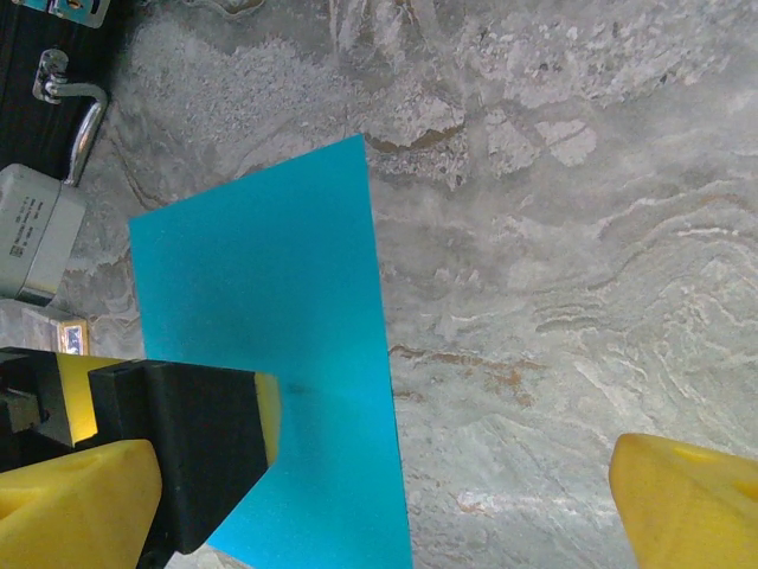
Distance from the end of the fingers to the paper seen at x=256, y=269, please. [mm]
141
